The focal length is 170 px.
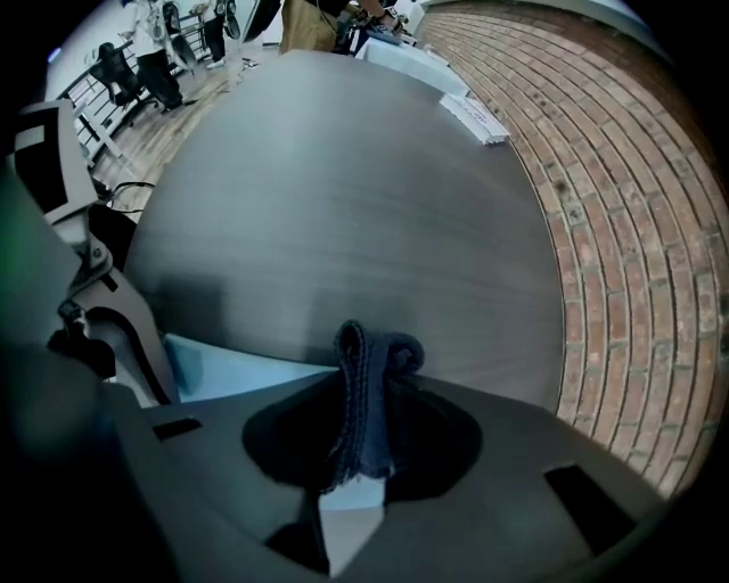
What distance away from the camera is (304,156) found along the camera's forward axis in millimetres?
163

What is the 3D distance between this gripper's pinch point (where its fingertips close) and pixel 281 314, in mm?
73

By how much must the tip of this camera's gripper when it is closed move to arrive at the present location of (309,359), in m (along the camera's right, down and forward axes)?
(-0.039, 0.008, 0.025)

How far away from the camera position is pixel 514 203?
278 mm

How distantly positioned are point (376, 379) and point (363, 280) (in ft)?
0.292

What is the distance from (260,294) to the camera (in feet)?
0.426

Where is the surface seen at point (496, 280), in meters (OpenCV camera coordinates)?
(0.189, -0.008, 0.210)

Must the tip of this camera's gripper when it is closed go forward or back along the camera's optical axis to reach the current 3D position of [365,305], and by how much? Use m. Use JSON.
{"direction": "forward", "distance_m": 0.046}

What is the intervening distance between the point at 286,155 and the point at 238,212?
3.48 inches

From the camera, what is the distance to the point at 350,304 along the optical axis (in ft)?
0.489

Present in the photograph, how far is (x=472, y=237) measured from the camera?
0.688ft

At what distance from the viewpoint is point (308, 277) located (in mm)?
143

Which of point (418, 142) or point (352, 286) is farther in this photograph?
point (418, 142)

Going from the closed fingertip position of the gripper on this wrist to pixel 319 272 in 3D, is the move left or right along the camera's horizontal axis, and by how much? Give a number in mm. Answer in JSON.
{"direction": "left", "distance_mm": 33}

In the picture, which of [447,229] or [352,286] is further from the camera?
[447,229]

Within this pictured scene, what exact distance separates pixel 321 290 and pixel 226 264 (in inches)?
3.53

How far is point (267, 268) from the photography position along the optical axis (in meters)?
0.135

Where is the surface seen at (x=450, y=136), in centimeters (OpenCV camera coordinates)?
(17.6, -30.9, 25.9)

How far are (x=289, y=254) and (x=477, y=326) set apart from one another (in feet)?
0.737

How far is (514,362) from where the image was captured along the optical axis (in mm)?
197

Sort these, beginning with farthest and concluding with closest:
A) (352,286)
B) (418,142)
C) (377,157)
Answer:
(418,142) → (377,157) → (352,286)

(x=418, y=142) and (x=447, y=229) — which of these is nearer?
(x=447, y=229)

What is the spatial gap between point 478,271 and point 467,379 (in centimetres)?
13.8

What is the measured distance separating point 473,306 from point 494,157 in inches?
16.35

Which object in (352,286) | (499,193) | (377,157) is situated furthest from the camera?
(499,193)

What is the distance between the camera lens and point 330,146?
175 millimetres

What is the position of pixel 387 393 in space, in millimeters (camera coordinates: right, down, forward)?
(13, 61, 87)
